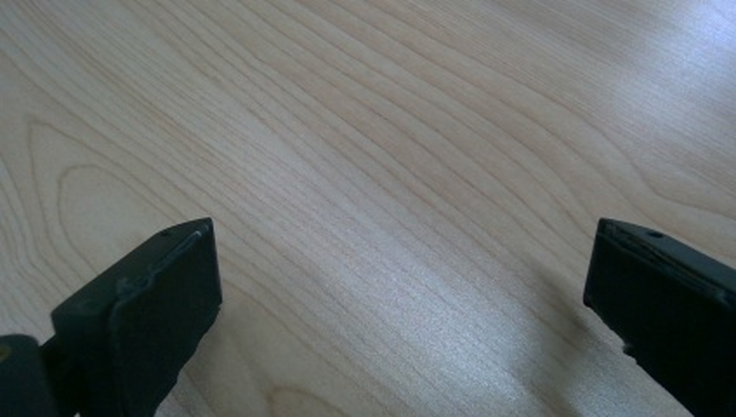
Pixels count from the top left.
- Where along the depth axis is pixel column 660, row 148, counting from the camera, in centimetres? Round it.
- ~13 cm
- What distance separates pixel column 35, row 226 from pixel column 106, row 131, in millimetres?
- ~38 mm
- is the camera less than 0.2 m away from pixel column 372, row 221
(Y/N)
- Y
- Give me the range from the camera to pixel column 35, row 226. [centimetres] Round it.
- ~11 cm
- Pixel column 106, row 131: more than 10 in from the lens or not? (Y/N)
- N
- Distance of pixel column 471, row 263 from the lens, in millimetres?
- ~109 mm
